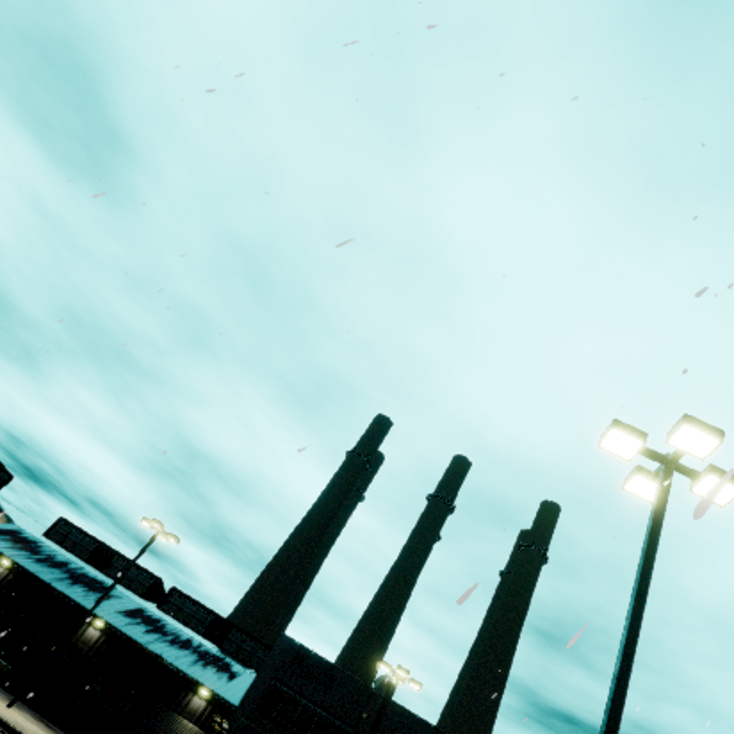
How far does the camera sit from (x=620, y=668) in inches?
304

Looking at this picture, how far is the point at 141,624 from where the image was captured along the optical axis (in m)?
41.7

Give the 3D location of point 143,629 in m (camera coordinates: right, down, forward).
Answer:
(-14.88, 17.98, 40.90)

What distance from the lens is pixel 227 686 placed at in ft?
127

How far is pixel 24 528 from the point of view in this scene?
49.2 m

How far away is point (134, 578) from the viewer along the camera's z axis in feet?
164

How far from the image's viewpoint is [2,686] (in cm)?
3765

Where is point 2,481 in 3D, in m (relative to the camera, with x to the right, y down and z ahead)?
(-29.33, 9.43, 49.91)

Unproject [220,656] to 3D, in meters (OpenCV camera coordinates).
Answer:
(-10.36, 21.23, 43.32)

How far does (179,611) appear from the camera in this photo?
4843 cm

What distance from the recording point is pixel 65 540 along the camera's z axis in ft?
169

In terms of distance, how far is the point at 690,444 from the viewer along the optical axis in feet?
30.3
